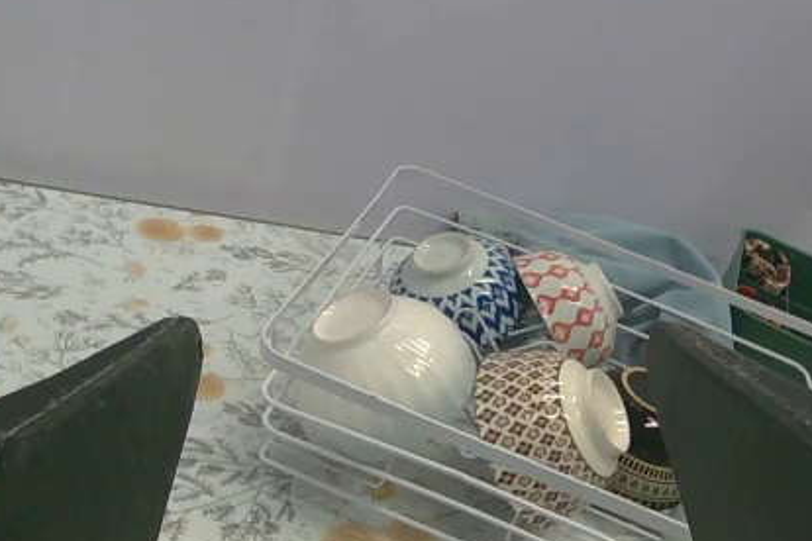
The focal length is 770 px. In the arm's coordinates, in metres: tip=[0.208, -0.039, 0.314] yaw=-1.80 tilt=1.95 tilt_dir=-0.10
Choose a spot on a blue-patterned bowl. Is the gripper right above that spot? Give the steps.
Blue-patterned bowl: pixel (465, 277)
Spot straight below the gripper: below the image
Error right in the image ≈ 0.087 m
Error up in the image ≈ 0.375 m
Image right, in the arm's axes = (cos(yaw), sin(yaw)) = (cos(-1.80), sin(-1.80)) = (-0.227, -0.974)
Image up, in the arm's axes = (-sin(yaw), cos(yaw)) = (0.974, -0.227)
Move = error right · image right + error up · image up = 0.087 · (-0.227, -0.974) + 0.375 · (0.974, -0.227) = (0.346, -0.170) m
New position = tip + move = (0.208, -0.039) + (0.346, -0.170) = (0.554, -0.209) m
Length of the move = √(0.346² + (-0.170)²) = 0.386 m
Lined up (within 0.02 m)? 0.386 ≥ 0.02, so no
